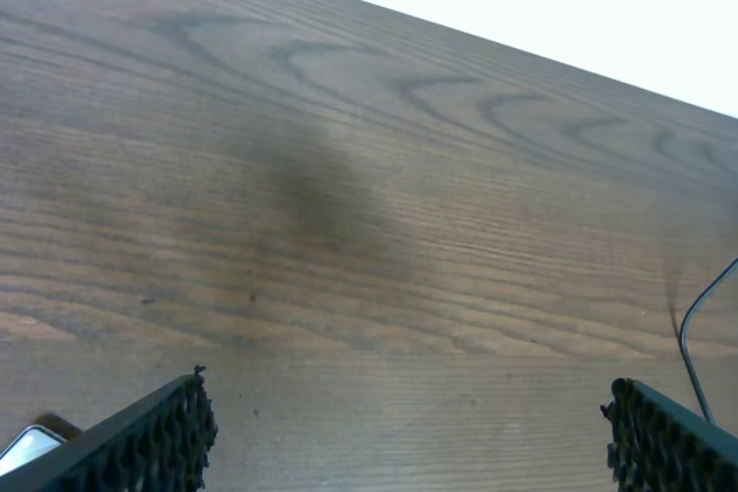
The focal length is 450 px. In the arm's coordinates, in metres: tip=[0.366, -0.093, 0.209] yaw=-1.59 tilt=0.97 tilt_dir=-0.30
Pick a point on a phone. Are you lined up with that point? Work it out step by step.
Phone: pixel (38, 439)
Where the gripper would land if lowered vertically: (288, 440)
Gap right in the image ≈ -0.124 m
Gap up in the image ≈ -0.003 m
Image right, in the arm's axes = (cos(yaw), sin(yaw)) = (cos(-1.59), sin(-1.59)) = (-0.019, -1.000)
Image up, in the arm's axes = (-sin(yaw), cos(yaw)) = (1.000, -0.019)
Move = gap right · image right + gap up · image up = -0.124 · (-0.019, -1.000) + (-0.003) · (1.000, -0.019) = (-0.001, 0.124) m
New position = tip + move = (0.366, -0.093) + (-0.001, 0.124) = (0.365, 0.031) m
Length of the move = √((-0.001)² + 0.124²) = 0.124 m
Lined up (within 0.02 m)? 0.124 ≥ 0.02, so no
